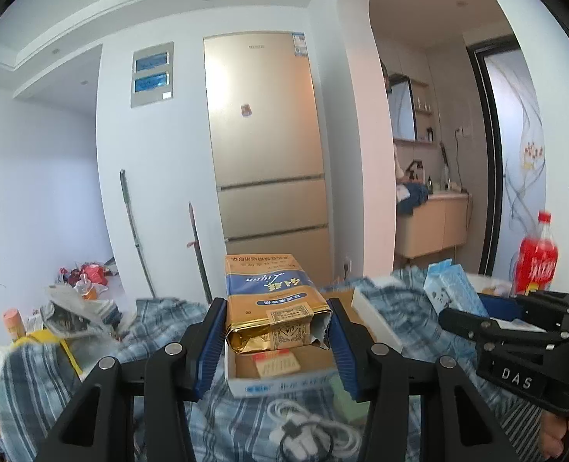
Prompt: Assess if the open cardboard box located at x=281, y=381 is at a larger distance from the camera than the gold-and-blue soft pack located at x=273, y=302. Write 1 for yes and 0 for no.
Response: 1

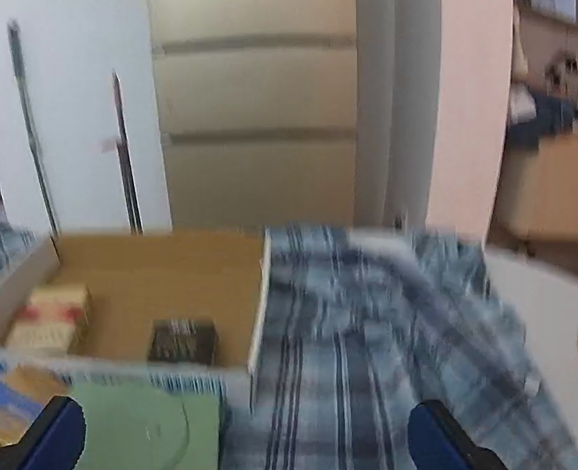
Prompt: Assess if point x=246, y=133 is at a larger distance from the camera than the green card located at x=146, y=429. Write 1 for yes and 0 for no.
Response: 1

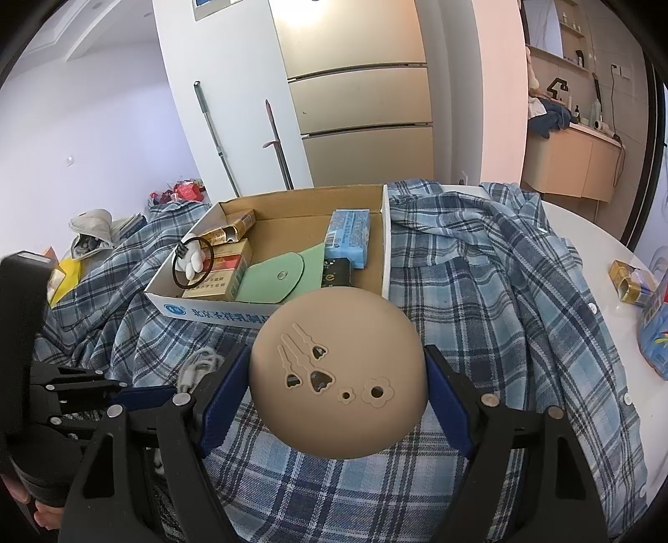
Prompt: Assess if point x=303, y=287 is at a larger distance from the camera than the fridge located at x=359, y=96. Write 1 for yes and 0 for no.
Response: 0

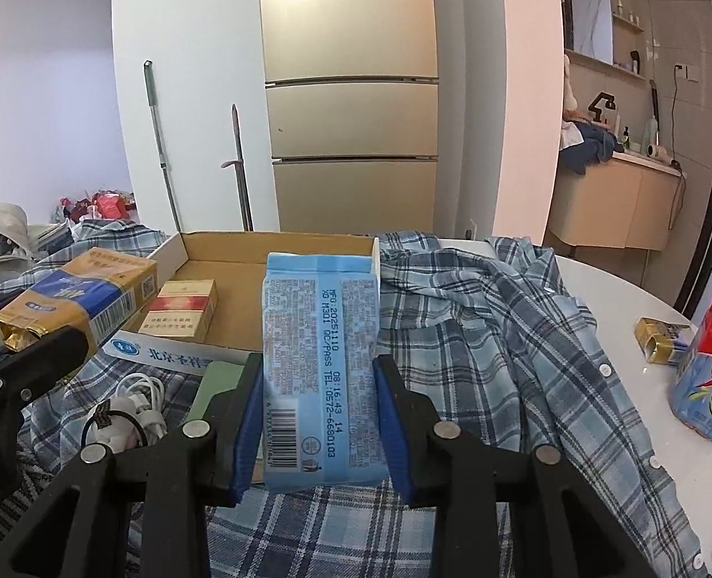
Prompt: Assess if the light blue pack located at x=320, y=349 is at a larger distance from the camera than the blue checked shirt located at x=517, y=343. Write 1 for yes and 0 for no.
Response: 0

